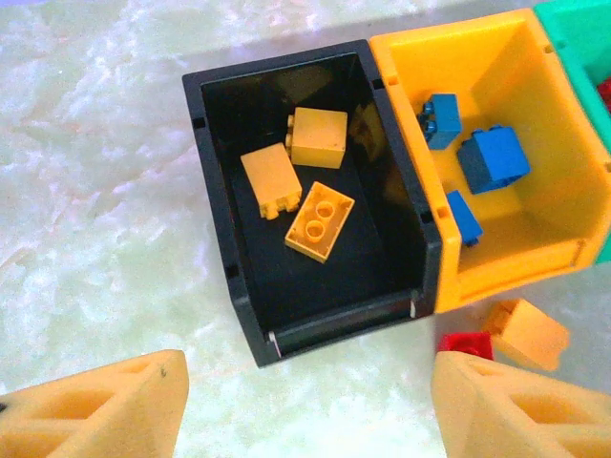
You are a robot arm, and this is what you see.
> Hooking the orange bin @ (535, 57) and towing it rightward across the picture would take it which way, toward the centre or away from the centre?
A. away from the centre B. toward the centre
A. away from the centre
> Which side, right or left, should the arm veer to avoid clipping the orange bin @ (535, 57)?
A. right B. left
B. left
